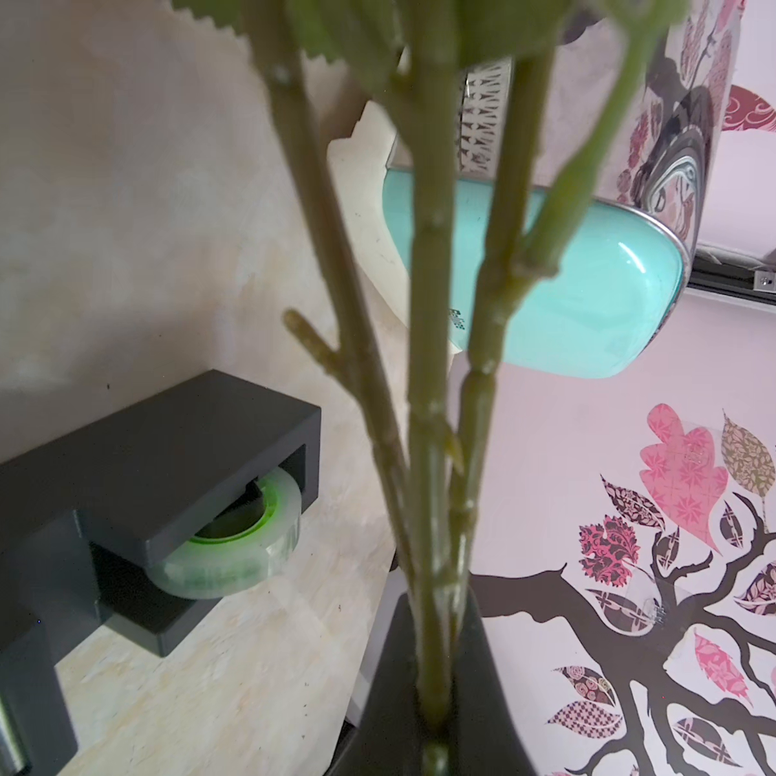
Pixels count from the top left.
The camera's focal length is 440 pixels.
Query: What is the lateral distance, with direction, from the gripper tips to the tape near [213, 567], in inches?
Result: left 2.4 inches
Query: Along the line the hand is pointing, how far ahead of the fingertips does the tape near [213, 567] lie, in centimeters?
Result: 2.6 centimeters
